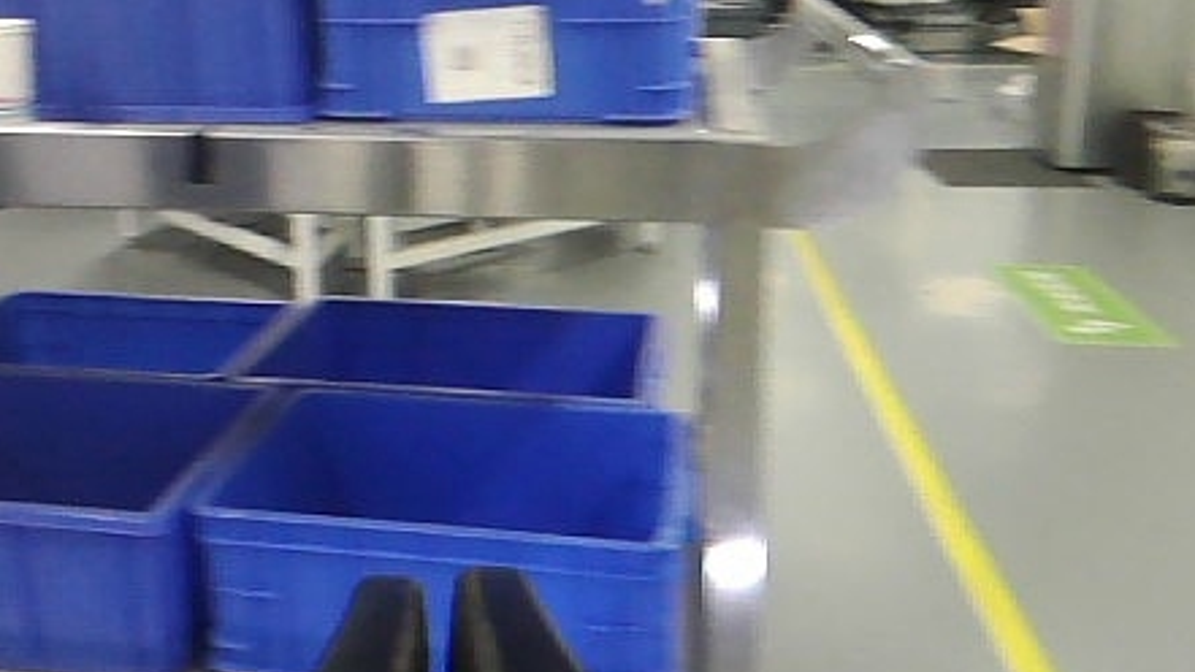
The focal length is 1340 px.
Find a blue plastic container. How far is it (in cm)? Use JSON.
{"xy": [361, 483], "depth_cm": 140.9}
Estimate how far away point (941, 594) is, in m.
2.052
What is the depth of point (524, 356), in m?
1.586
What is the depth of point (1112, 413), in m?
2.751
